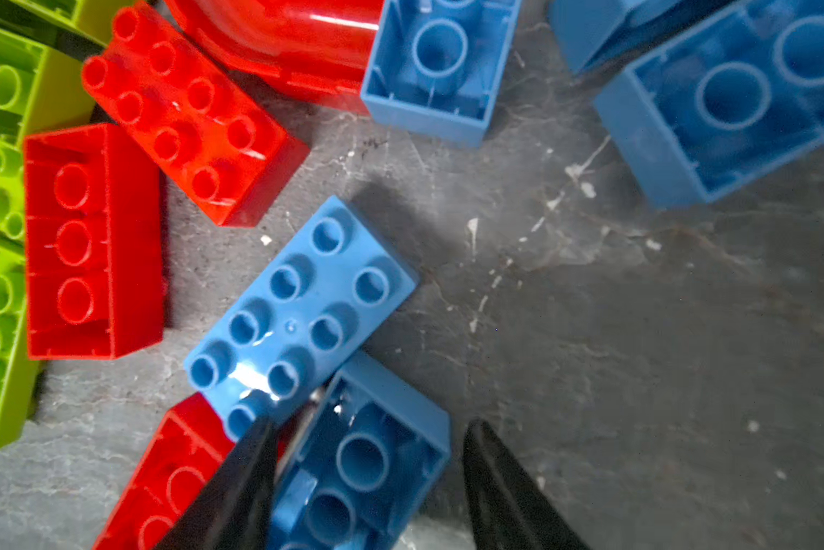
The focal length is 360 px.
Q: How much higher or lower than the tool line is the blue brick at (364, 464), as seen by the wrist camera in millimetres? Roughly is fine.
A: down 5 millimetres
